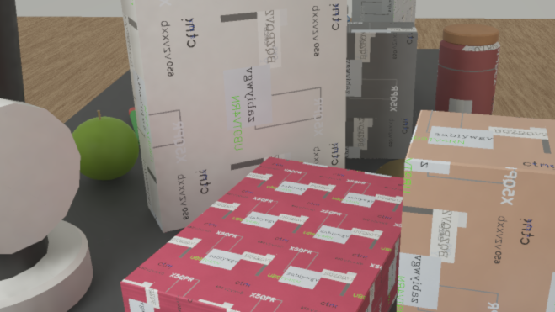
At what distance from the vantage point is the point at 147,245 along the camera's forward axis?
0.58 meters

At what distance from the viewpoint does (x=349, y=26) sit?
2.346 ft

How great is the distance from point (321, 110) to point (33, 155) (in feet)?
0.91

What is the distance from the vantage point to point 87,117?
90.8 cm

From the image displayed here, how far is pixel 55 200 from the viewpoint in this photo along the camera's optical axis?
0.47 m

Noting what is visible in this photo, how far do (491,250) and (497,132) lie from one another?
53 mm

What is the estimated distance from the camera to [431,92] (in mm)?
972

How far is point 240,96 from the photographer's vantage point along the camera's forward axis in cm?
58.1

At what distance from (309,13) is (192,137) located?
0.16 meters

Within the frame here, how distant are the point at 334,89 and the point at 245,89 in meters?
0.09

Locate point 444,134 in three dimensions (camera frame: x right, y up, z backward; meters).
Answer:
(0.073, 0.010, -0.271)

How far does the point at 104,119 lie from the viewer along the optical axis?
2.277ft

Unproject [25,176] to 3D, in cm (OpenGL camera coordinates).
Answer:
(-17.4, -1.4, -44.7)

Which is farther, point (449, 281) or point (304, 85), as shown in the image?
point (304, 85)

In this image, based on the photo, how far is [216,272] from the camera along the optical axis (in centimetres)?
43.4

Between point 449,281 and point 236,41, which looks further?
point 236,41
